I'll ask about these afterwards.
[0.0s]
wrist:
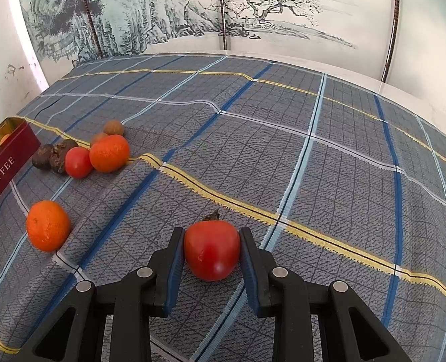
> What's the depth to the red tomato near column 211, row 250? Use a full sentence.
By my estimate, the red tomato near column 211, row 250 is 9.7cm from the camera.
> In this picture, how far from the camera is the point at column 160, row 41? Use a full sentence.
The point at column 160, row 41 lies at roughly 54.0cm from the camera.
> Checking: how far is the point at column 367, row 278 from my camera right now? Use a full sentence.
The distance from the camera to the point at column 367, row 278 comes out to 10.2cm.
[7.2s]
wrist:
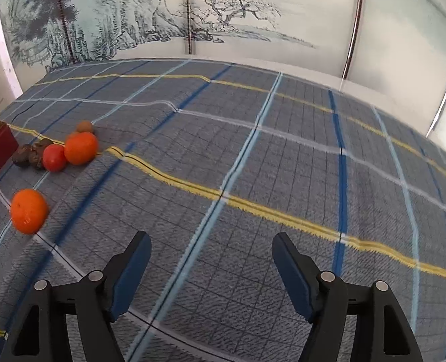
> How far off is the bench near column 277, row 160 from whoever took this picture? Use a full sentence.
Looking through the camera, the bench near column 277, row 160 is about 19.5cm away.
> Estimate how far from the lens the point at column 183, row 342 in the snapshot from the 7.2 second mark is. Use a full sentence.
The estimated depth of the point at column 183, row 342 in the snapshot from the 7.2 second mark from the camera is 9.2cm.
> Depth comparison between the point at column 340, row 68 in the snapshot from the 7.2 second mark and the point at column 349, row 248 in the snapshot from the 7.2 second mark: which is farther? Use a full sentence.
Between the point at column 340, row 68 in the snapshot from the 7.2 second mark and the point at column 349, row 248 in the snapshot from the 7.2 second mark, the object deeper in the scene is the point at column 340, row 68 in the snapshot from the 7.2 second mark.
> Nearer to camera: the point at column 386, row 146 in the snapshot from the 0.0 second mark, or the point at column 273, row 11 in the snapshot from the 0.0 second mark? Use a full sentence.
For the point at column 386, row 146 in the snapshot from the 0.0 second mark versus the point at column 273, row 11 in the snapshot from the 0.0 second mark, closer to the camera is the point at column 386, row 146 in the snapshot from the 0.0 second mark.
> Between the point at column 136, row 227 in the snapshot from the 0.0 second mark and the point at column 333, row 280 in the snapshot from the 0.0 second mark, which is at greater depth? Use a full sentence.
Of the two, the point at column 136, row 227 in the snapshot from the 0.0 second mark and the point at column 333, row 280 in the snapshot from the 0.0 second mark, the farther is the point at column 136, row 227 in the snapshot from the 0.0 second mark.
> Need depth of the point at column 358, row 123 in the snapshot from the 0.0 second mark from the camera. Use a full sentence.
Looking through the camera, the point at column 358, row 123 in the snapshot from the 0.0 second mark is about 21.2cm away.
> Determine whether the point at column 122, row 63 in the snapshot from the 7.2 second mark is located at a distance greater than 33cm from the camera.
Yes
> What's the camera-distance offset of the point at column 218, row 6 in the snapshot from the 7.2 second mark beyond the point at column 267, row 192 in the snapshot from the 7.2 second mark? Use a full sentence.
Along the optical axis, the point at column 218, row 6 in the snapshot from the 7.2 second mark is offset behind the point at column 267, row 192 in the snapshot from the 7.2 second mark by 26.4cm.
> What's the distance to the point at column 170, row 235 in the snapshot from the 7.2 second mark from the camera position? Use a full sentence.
The range from the camera to the point at column 170, row 235 in the snapshot from the 7.2 second mark is 14.0cm.
